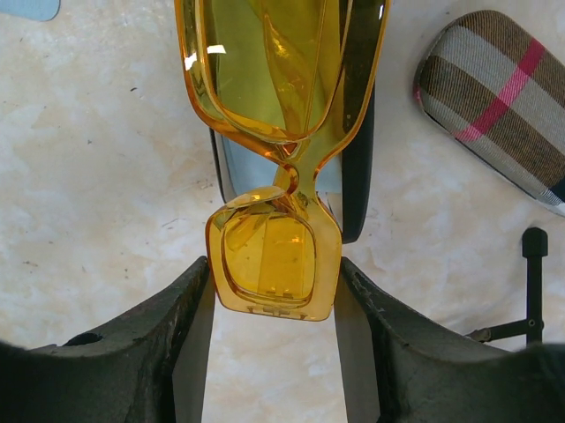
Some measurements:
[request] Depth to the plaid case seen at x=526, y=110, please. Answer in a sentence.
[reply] I'd say 19.9 cm.
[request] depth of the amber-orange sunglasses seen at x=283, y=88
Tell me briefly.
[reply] 10.5 cm.
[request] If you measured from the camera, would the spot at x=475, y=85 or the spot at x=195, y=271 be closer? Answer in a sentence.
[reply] The closer one is the spot at x=195, y=271.
